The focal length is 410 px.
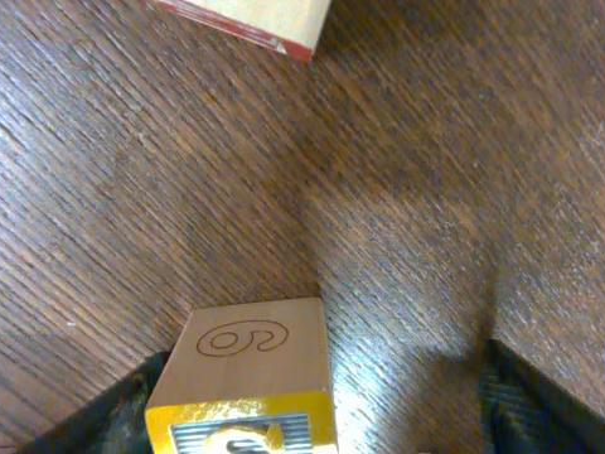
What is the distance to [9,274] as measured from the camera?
92mm

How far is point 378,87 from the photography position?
7.9cm

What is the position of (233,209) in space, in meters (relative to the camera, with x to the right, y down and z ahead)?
(-0.014, -0.004, 0.087)

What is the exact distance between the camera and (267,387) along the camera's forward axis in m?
0.067

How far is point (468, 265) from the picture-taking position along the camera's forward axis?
9.0 centimetres

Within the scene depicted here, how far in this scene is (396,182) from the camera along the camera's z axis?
0.279ft

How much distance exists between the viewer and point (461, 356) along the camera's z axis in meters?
0.097

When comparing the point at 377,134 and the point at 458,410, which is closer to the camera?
the point at 377,134

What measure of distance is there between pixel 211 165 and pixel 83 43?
0.105ft

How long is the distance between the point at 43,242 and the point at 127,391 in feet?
0.132

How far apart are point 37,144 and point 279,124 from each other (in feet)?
0.159

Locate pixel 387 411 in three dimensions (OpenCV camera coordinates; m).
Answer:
(0.022, 0.047, 0.103)

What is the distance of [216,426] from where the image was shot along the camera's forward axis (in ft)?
0.217

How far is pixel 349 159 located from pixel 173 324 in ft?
0.181

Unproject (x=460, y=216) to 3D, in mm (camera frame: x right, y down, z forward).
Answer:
(34, -2, 87)

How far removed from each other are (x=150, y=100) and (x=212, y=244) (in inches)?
1.24

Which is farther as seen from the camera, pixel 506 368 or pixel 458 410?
pixel 458 410

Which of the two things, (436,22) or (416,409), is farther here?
(416,409)

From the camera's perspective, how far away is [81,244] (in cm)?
9.0

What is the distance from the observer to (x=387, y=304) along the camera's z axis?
9.3 cm
